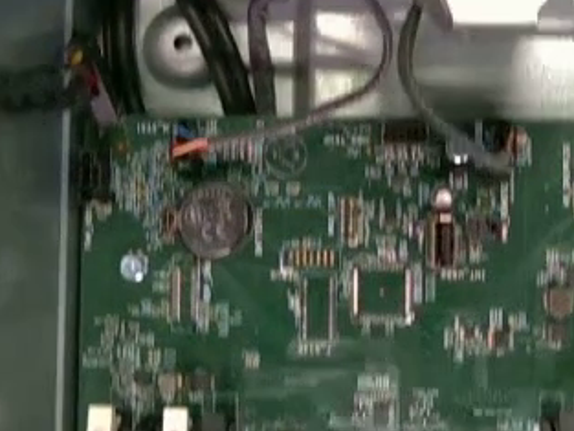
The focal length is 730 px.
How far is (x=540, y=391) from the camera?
207 millimetres

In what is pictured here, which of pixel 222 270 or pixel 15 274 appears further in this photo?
pixel 222 270

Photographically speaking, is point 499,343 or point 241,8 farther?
point 241,8

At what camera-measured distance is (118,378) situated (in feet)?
0.718

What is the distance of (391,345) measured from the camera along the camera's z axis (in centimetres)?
21.1

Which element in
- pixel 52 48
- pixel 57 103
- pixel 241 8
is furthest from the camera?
pixel 241 8

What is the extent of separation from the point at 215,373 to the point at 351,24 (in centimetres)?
11.3

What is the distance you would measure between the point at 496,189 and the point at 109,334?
120 mm

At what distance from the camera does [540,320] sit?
0.207 metres

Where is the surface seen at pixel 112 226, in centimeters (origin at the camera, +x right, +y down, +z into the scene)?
(-5.1, 0.3, 21.8)

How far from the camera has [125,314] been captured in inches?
8.60

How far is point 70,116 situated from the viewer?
212 mm

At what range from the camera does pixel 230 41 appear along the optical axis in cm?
22.5

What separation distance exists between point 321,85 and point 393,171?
0.037 meters

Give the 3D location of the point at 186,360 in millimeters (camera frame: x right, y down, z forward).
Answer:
(-29, 42, 217)

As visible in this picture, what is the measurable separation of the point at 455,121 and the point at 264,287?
0.074 m

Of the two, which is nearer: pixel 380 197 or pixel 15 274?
pixel 15 274

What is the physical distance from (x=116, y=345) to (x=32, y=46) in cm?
8.8

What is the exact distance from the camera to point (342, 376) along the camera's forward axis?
0.213 meters

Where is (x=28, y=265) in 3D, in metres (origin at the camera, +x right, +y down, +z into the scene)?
(-0.067, 0.013, 0.194)

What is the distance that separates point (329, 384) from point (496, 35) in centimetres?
11.9

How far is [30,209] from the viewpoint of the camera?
19.4cm

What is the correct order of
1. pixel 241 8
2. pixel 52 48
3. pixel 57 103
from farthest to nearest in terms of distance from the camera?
pixel 241 8 → pixel 52 48 → pixel 57 103
